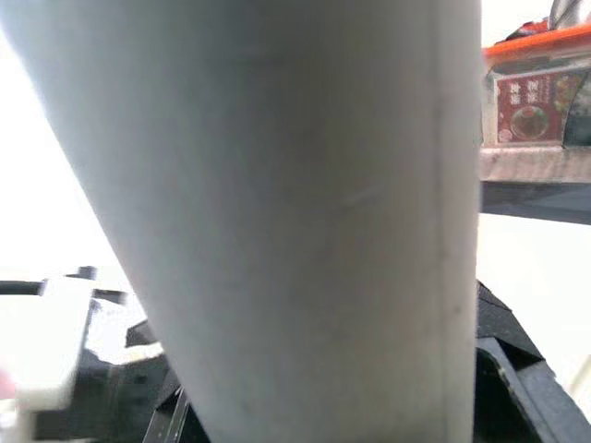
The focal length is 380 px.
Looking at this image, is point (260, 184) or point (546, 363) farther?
point (546, 363)

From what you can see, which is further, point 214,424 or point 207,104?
point 214,424

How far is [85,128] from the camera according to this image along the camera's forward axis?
4.4cm

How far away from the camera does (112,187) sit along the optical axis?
0.047 metres

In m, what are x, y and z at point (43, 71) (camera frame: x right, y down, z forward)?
(-0.029, -0.017, 0.042)

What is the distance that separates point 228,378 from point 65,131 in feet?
0.137

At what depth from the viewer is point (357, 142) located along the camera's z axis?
4.2 cm

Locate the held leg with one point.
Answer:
(305, 212)

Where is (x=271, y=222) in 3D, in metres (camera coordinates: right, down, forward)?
(-0.003, 0.001, 0.045)

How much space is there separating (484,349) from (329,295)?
3.3 cm

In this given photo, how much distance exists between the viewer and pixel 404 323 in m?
0.054

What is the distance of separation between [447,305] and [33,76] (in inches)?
2.46

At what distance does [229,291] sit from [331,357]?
1.8 centimetres

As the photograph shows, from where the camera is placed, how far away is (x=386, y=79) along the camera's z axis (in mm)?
41

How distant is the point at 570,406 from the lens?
2.27 inches

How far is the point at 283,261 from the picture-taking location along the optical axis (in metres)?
0.047

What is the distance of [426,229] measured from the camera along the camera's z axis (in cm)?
4.9
